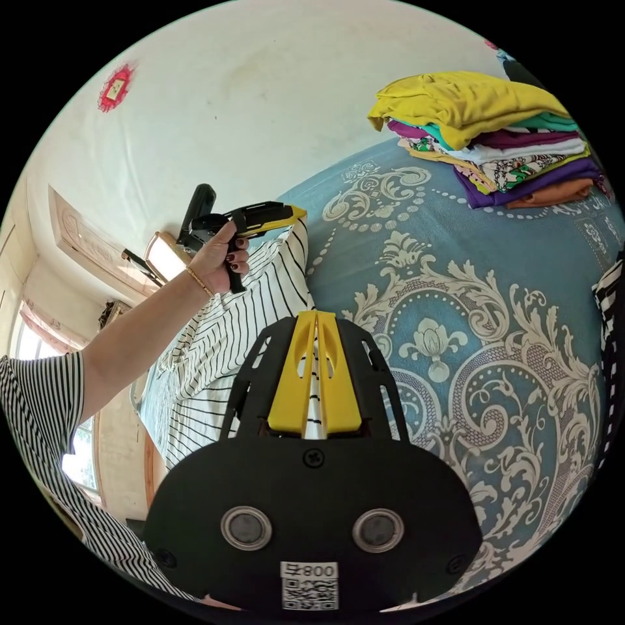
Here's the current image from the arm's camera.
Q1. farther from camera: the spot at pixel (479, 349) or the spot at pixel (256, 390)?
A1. the spot at pixel (479, 349)

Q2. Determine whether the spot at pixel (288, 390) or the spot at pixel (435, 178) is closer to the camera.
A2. the spot at pixel (288, 390)

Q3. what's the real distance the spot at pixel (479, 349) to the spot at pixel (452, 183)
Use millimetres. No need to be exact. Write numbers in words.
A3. two hundred forty-two millimetres

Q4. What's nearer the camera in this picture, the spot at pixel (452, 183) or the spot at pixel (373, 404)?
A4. the spot at pixel (373, 404)

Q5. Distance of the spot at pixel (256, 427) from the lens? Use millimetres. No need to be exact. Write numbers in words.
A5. fifty-seven millimetres

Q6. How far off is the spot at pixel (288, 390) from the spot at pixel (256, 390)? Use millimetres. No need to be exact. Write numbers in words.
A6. thirteen millimetres

